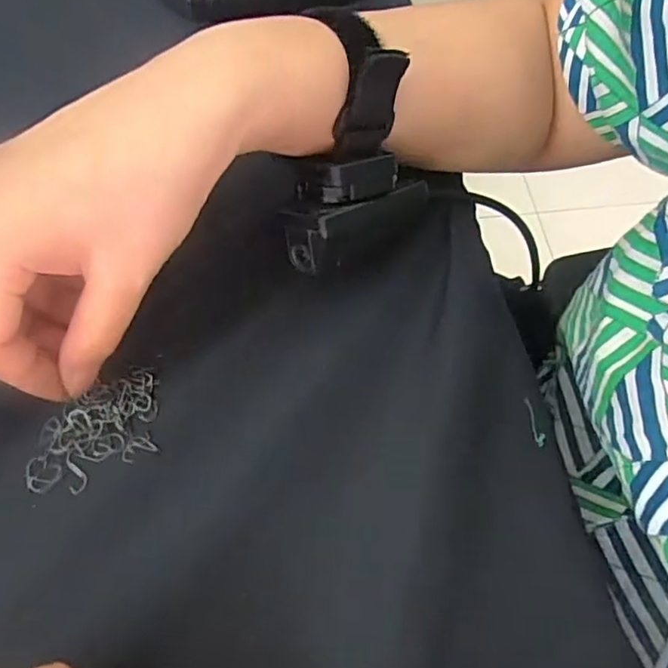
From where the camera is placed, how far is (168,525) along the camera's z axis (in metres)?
0.245

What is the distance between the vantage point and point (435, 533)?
25.8 centimetres

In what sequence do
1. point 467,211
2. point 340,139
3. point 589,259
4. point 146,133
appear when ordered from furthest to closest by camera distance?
1. point 589,259
2. point 467,211
3. point 340,139
4. point 146,133

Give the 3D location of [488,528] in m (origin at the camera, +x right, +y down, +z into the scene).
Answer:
(0.064, 0.080, 0.258)

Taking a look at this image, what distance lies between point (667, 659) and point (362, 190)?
0.241m

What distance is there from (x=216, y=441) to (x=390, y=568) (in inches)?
3.49

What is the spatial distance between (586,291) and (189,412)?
0.197 m

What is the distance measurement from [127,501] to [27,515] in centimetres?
3.9

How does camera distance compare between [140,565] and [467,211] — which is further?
[467,211]

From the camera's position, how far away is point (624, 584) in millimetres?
289

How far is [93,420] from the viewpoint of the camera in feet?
0.831

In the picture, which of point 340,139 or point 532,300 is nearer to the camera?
point 340,139

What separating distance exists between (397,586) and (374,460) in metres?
0.050

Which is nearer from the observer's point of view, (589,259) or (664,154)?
(664,154)

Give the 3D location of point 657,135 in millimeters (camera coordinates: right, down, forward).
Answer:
(136, -84, 244)

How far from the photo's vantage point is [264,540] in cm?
25.1

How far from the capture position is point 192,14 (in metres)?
0.350

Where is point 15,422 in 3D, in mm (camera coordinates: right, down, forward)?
(-135, 36, 251)

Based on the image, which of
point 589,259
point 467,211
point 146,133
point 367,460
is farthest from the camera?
point 589,259

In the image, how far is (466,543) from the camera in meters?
0.258

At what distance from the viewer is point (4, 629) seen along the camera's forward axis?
22.5 centimetres

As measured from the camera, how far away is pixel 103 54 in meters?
0.388
